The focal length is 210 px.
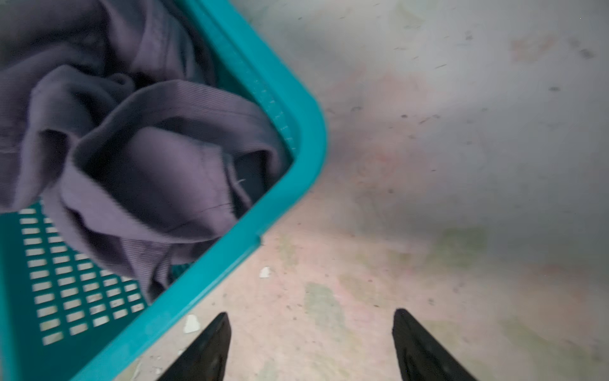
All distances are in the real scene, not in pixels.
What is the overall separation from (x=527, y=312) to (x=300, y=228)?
0.177m

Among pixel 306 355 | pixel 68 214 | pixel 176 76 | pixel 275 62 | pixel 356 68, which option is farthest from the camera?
pixel 356 68

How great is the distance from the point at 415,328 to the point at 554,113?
20.0 cm

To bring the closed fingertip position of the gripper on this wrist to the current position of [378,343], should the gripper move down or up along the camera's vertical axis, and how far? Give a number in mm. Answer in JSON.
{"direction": "down", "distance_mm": 62}

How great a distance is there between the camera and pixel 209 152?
0.132 meters

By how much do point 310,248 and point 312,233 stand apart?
1.4 cm

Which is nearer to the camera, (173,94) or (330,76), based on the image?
(173,94)

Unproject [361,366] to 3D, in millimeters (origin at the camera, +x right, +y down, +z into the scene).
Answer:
(46, 131, 174)

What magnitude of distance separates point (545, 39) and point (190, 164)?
0.287 m

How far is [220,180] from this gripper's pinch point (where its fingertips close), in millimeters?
89

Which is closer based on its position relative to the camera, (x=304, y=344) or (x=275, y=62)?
(x=275, y=62)

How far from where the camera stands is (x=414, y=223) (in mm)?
179

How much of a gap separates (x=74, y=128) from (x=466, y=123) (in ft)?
0.938

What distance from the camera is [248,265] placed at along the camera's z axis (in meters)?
0.218

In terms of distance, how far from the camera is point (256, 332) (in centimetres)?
20.5

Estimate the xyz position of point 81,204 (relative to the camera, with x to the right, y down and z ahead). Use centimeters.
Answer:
(-13.7, 0.6, 13.0)

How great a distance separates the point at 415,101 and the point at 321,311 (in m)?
0.195

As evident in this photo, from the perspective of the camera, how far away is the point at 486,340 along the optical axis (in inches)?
6.03

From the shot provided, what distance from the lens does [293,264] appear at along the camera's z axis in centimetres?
20.4

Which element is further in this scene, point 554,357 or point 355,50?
point 355,50

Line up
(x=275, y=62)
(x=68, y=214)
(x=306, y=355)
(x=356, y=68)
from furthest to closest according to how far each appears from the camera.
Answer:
(x=356, y=68)
(x=306, y=355)
(x=68, y=214)
(x=275, y=62)

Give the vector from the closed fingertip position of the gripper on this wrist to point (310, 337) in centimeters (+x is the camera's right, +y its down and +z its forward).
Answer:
(0.4, 6.7, 9.4)

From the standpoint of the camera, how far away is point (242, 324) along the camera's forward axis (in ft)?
0.690

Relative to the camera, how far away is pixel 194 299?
0.371ft

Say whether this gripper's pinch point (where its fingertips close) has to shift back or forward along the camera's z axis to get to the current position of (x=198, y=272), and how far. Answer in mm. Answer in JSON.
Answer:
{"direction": "forward", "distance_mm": 19}

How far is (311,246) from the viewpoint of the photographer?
0.661 feet

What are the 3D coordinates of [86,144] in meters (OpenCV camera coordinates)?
(-0.134, -0.028, 0.130)
